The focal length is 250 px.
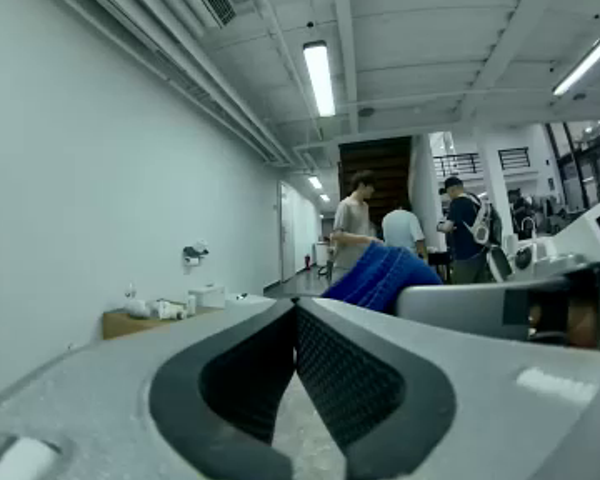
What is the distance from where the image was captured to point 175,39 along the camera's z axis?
142.0 centimetres

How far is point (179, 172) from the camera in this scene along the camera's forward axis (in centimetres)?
217.1

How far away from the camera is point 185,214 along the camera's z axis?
2283 mm

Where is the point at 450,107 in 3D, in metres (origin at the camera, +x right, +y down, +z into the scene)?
(2.372, -1.926, 3.187)

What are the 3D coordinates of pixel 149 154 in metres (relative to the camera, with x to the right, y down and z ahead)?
(-1.238, -0.648, 1.786)

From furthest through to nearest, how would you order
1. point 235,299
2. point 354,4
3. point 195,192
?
point 235,299
point 195,192
point 354,4

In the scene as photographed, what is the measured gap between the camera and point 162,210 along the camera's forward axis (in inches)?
78.02

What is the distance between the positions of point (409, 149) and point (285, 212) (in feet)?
8.579

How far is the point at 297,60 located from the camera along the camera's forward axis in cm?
215.1

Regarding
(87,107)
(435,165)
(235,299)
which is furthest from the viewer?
(435,165)

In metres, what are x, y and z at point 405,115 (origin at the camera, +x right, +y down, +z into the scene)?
(1.676, -1.861, 3.419)

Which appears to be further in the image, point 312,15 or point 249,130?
point 249,130

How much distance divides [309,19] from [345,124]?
84.95 inches

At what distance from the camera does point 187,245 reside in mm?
2321

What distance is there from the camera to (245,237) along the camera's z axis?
355.8 cm

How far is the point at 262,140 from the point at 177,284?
7.309 ft

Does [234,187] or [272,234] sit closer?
[234,187]

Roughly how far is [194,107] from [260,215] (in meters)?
2.137

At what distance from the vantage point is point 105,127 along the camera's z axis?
1.351 metres

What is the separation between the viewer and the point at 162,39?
1.296 meters

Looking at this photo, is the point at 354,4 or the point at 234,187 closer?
the point at 354,4

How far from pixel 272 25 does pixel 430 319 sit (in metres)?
2.418

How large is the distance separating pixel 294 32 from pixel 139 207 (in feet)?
6.551
